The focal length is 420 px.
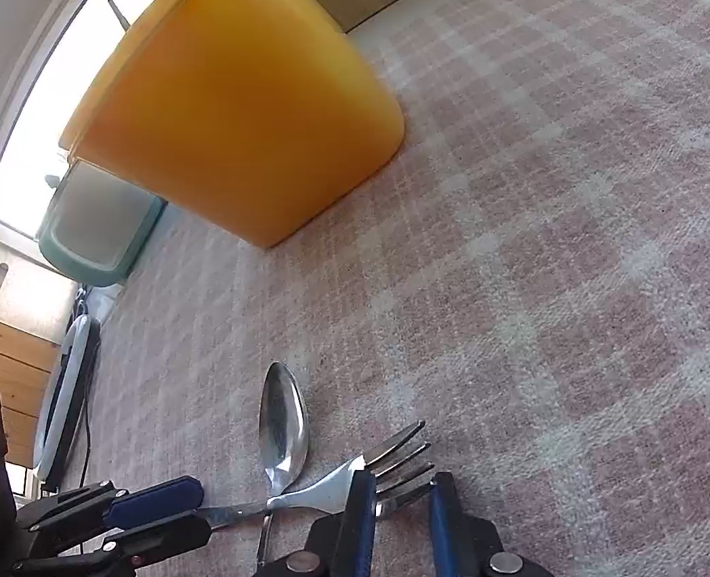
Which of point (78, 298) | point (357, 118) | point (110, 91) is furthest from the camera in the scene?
point (78, 298)

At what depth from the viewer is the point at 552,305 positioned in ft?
0.398

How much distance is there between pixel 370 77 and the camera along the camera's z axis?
0.646 ft

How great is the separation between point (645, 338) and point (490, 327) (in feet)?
0.168

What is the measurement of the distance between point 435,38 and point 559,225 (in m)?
0.216

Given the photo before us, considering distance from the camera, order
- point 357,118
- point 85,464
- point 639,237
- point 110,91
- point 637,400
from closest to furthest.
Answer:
point 637,400, point 639,237, point 110,91, point 357,118, point 85,464

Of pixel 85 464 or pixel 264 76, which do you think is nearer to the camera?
pixel 264 76

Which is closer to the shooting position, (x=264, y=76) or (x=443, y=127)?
(x=264, y=76)

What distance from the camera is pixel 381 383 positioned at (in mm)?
151

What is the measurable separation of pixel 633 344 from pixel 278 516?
14.9 cm

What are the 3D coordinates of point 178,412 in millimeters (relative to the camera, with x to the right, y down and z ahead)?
(-117, 75, 246)

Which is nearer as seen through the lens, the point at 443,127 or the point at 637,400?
the point at 637,400

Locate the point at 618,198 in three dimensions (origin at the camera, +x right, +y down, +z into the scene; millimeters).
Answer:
(89, -36, 122)

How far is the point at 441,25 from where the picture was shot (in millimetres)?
277

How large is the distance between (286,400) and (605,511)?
12.7 centimetres

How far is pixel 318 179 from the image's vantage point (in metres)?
0.214

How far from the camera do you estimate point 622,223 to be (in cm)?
11.7

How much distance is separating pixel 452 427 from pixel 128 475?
272 millimetres

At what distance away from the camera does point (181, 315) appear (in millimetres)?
307

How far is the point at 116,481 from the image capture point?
281 millimetres

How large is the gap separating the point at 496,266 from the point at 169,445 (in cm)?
22.4

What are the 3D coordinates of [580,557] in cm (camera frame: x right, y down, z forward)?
(5.8, 6.7, 7.9)

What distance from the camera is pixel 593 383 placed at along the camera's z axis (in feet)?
0.333
